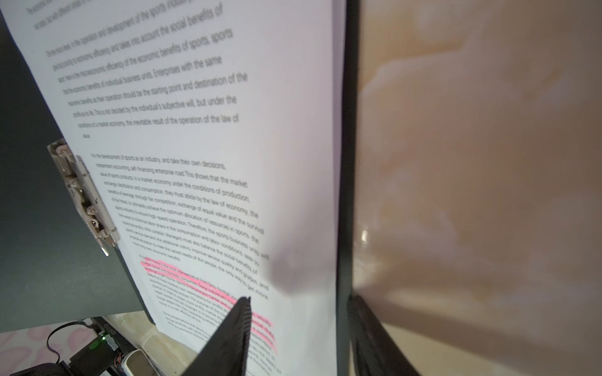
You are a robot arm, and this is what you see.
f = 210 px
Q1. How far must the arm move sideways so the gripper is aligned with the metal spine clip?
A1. left by 16.3 cm

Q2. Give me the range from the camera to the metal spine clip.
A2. around 16.7 cm

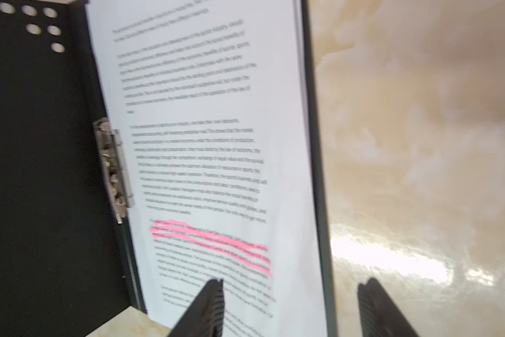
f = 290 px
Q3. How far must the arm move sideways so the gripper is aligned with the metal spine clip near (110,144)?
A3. left by 17.2 cm

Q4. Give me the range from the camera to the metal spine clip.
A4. around 27.8 cm

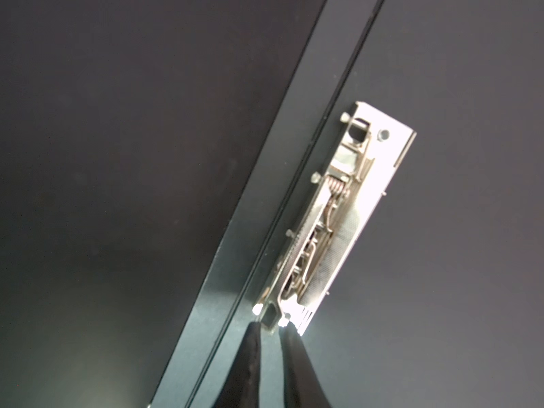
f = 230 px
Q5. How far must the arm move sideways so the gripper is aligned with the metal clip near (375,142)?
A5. right by 4.4 cm

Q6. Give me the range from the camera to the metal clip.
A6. around 9.2 cm

